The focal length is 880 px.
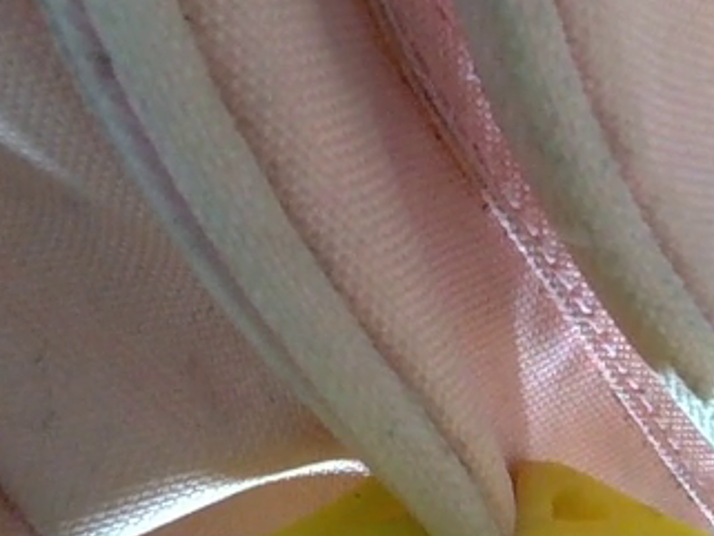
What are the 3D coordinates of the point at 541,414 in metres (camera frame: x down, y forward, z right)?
(0.015, 0.091, 0.019)

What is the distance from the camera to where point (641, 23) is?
74 millimetres

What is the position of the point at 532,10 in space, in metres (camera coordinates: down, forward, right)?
(-0.020, 0.067, 0.014)

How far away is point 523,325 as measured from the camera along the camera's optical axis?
0.088m

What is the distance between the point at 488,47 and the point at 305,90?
0.015m

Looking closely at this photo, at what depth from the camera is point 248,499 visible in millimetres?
92

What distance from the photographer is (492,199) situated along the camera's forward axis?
0.085 metres

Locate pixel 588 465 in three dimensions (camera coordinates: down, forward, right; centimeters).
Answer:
(2.1, 9.4, 2.5)

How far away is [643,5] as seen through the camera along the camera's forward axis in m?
0.074

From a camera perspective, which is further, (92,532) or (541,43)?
(92,532)

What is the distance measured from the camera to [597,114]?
0.235 feet

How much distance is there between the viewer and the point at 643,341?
81 millimetres

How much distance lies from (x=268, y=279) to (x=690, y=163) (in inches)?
1.63

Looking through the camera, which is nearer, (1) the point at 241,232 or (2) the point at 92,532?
(1) the point at 241,232

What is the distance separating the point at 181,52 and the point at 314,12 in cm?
1.2

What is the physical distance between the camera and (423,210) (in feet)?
0.260

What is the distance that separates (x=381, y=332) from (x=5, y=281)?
0.036 m

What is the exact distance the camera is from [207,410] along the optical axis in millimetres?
87

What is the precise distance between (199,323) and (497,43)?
0.124 ft

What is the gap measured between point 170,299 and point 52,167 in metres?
0.015
